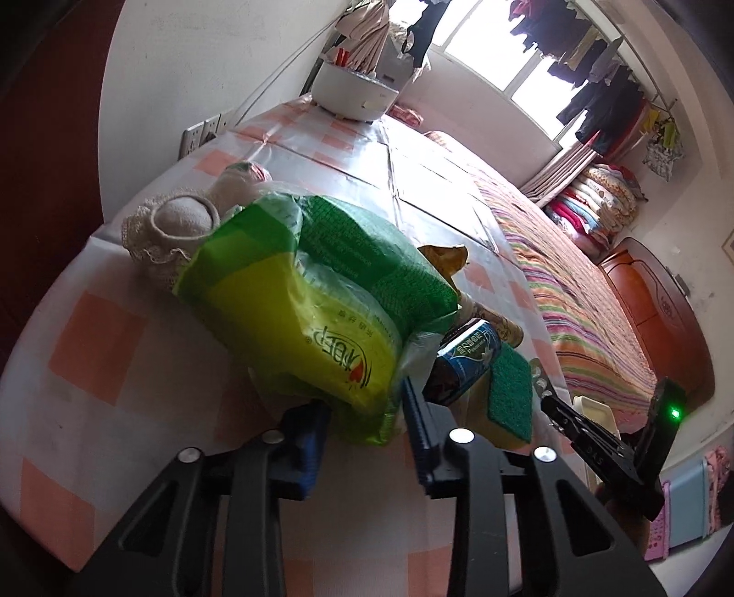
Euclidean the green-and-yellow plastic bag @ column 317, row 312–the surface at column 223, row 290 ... 3.4 centimeters
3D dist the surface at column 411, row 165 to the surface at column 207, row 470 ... 60.5 centimeters
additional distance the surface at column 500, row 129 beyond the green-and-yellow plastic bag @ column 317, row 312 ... 202.2 centimeters
